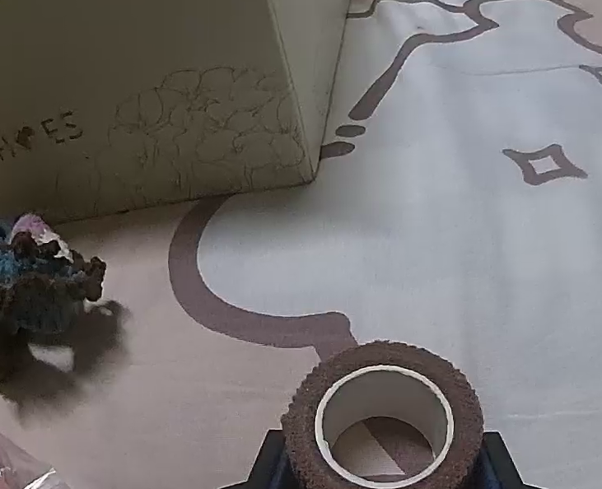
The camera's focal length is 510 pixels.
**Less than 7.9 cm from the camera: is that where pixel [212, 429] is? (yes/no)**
no

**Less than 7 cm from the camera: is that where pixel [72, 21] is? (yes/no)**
no

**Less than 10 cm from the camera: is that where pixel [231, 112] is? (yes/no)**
no

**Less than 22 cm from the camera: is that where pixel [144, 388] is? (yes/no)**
yes

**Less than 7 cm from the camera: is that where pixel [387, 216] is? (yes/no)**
no

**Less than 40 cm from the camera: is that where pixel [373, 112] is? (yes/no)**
yes

